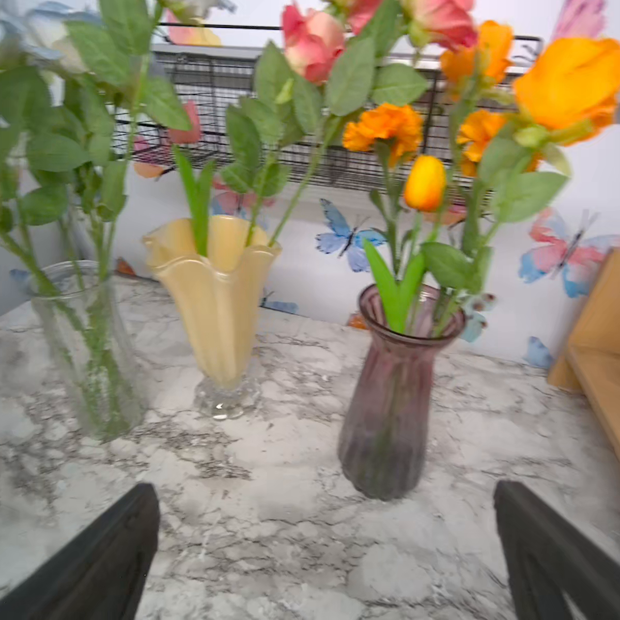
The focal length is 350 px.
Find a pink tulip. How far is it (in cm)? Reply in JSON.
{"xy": [314, 33], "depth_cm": 31.1}
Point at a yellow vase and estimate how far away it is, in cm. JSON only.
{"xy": [214, 285], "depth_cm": 34.5}
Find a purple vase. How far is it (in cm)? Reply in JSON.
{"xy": [383, 433], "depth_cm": 35.1}
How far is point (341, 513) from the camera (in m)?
0.38
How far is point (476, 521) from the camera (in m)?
0.38
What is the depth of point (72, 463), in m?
0.41
